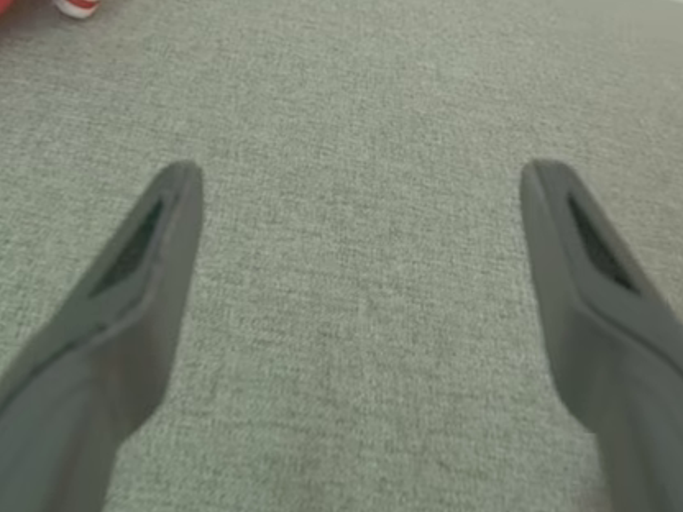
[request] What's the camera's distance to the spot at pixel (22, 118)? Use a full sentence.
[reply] In camera coordinates, the spot at pixel (22, 118) has a depth of 21.7 centimeters.
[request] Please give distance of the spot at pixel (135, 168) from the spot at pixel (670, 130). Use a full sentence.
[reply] The vector from the spot at pixel (135, 168) to the spot at pixel (670, 130) has a length of 19.6 centimeters.
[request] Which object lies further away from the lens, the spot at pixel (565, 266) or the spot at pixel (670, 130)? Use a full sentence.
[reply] Looking at the spot at pixel (565, 266) and the spot at pixel (670, 130), the one further back is the spot at pixel (670, 130).
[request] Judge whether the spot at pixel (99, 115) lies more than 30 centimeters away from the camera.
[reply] no
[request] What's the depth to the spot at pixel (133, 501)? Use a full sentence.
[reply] In this image, the depth of the spot at pixel (133, 501) is roughly 16.0 centimeters.
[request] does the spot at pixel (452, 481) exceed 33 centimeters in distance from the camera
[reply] no
